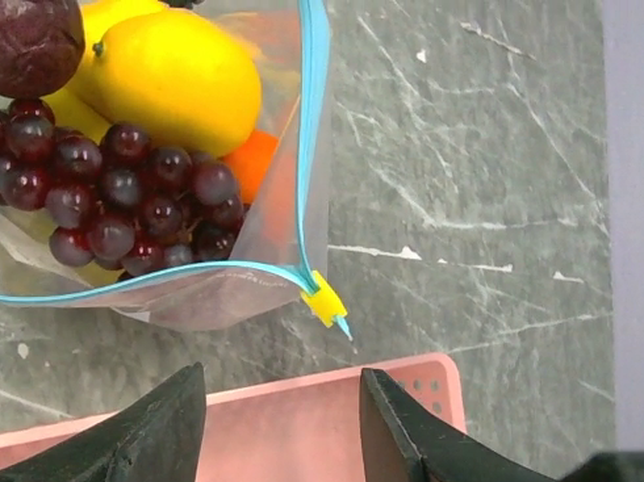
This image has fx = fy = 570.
Q: Which way, and how far, should the hand shift sideways to be centered on the yellow fruit located at column 176, row 78? Reply in plain English.
A: The arm's lateral step to align the jaws with the yellow fruit located at column 176, row 78 is 53 mm to the left.
Q: For the brown fruit located at column 13, row 40, what's the left/right correction for the gripper? Reply in plain English.
A: To line the gripper up with the brown fruit located at column 13, row 40, it needs to move 106 mm to the left.
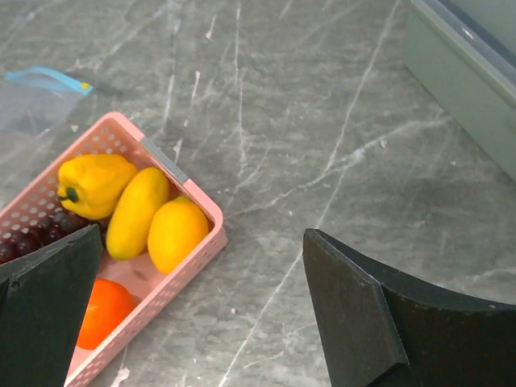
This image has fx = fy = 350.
Q: Which way, and how far, should the hand shift sideways to be centered on the yellow pepper? Reply in plain English.
A: The arm's lateral step to align the jaws with the yellow pepper is 131 mm to the left.
Q: For the pink basket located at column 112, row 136, what's the left/right correction for the gripper? Reply in plain English.
A: To line the gripper up with the pink basket, it needs to move 127 mm to the left.
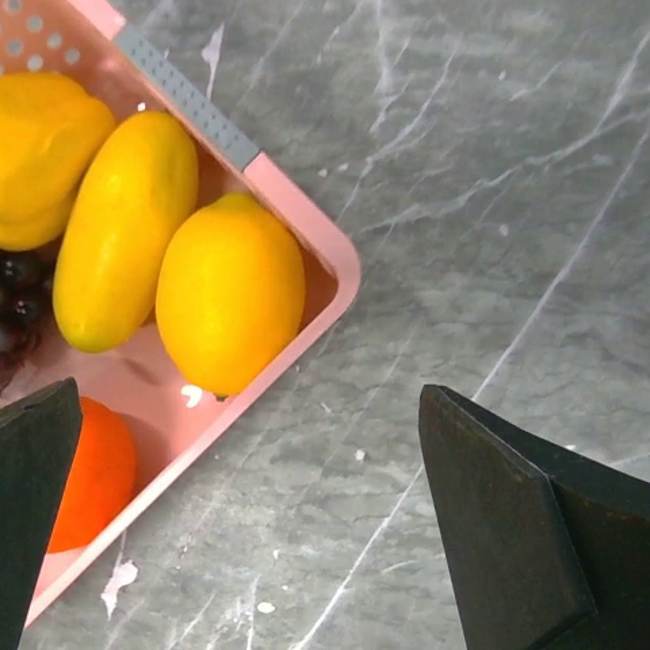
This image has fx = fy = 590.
Q: Which way, and how far, should the hand shift sideways to be centered on the yellow pepper? Reply in plain English.
A: The arm's lateral step to align the jaws with the yellow pepper is 108 mm to the left.
Q: For the pink basket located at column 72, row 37, what's the left/right correction for the gripper? Reply in plain English.
A: To line the gripper up with the pink basket, it needs to move 95 mm to the left.
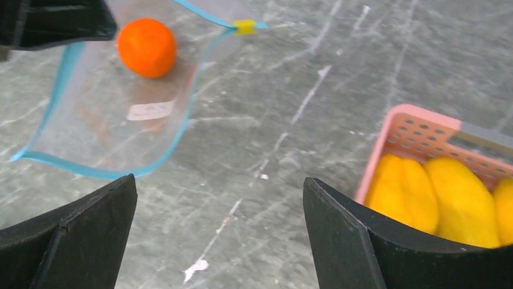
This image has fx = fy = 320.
Q: Which way, and how far, should the hand shift sideways to be centered on the orange located at column 146, row 40? Reply in plain English.
A: The arm's lateral step to align the jaws with the orange located at column 146, row 40 is 103 mm to the left.
